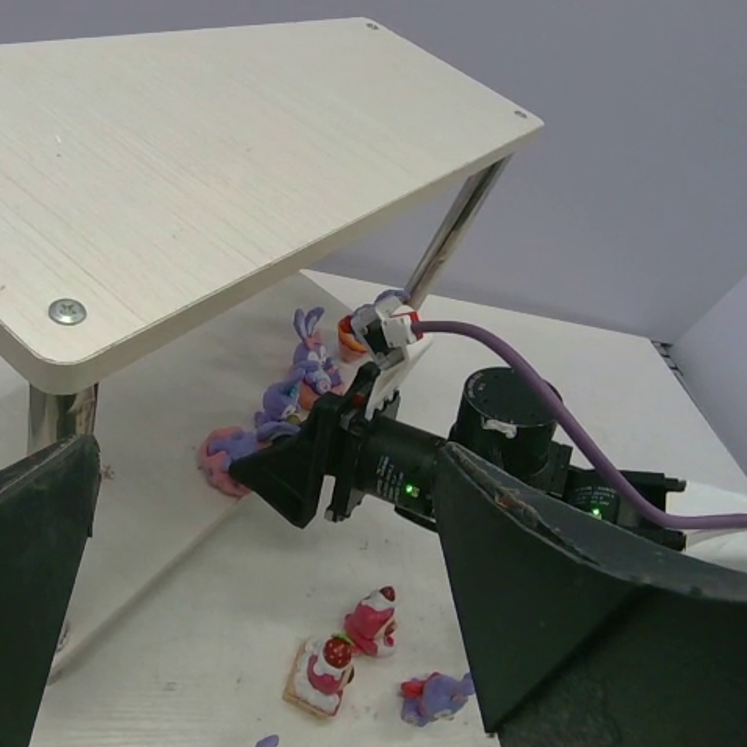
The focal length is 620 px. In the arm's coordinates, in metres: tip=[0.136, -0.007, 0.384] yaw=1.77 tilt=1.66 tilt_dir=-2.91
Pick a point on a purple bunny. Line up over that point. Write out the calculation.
Purple bunny: pixel (433, 697)
Where the gripper would land: (232, 521)
Gap right in the picture ≈ 0.228 m
Gap up in the picture ≈ 0.067 m (as if seen from straight overhead; perspective puts the point's pixel below the landing spot)
Picture right, in the arm's axes = (cos(yaw), sin(yaw)) = (cos(1.77), sin(1.77)) = (-0.198, 0.980)
Picture up, in the arm's axes = (-sin(yaw), cos(yaw)) = (-0.980, -0.198)
Move = gap right × picture right + gap up × picture up = 0.228 × (-0.198, 0.980) + 0.067 × (-0.980, -0.198) = (-0.111, 0.210) m
Goal = tip + move = (0.136, -0.007) + (-0.111, 0.210) = (0.025, 0.203) m
Length of the move = √((-0.111)² + 0.210²) = 0.238 m
Lined up before the move (within 0.02 m)? 0.238 ≥ 0.02, so no
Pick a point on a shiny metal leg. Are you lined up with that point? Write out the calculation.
Shiny metal leg: pixel (57, 415)
Where the gripper would land: (232, 521)
Gap right in the picture ≈ -0.061 m
Gap up in the picture ≈ 0.056 m
Picture right, in the arm's axes = (cos(yaw), sin(yaw)) = (cos(1.77), sin(1.77)) = (-0.198, 0.980)
Picture up, in the arm's axes = (-sin(yaw), cos(yaw)) = (-0.980, -0.198)
Move = gap right × picture right + gap up × picture up = -0.061 × (-0.198, 0.980) + 0.056 × (-0.980, -0.198) = (-0.043, -0.071) m
Goal = tip + move = (0.136, -0.007) + (-0.043, -0.071) = (0.093, -0.078) m
Length of the move = √((-0.043)² + (-0.071)²) = 0.083 m
Lined up (within 0.02 m)? 0.083 ≥ 0.02, so no
